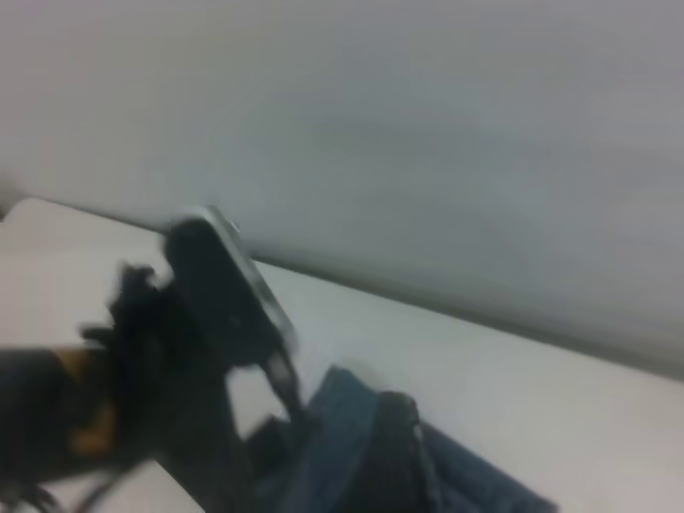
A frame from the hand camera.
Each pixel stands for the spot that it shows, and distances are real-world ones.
the spot at column 344, row 397 → the spot at column 141, row 215 length ... 44cm.
lens-to-spot at column 679, row 459 distance ... 12cm.
the spot at column 679, row 233 camera distance ... 53cm.
the spot at column 141, row 215 observed depth ... 95cm.
the spot at column 344, row 397 camera range ... 70cm.
more distant: the spot at column 600, row 124 or the spot at column 592, row 315 ... The spot at column 592, row 315.
the spot at column 679, row 233 / the spot at column 164, row 36 distance ... 46cm.
